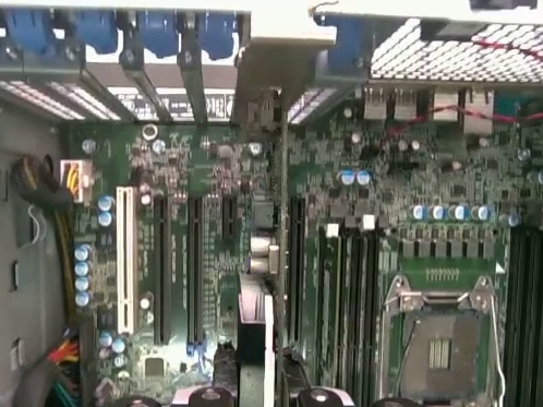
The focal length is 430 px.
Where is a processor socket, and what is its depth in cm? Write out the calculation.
Location: (439, 343)
Edges: (381, 337), (493, 340)
Span in the image = √((493 − 381)² + (340 − 337)²) = 112 px
Actual span ≈ 7.4 cm
Depth = focal length × actual span / span in the image = 430 × 7.4 / 112 = 28.4 cm
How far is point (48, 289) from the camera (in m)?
0.24
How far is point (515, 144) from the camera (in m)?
0.27
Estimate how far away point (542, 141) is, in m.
0.27
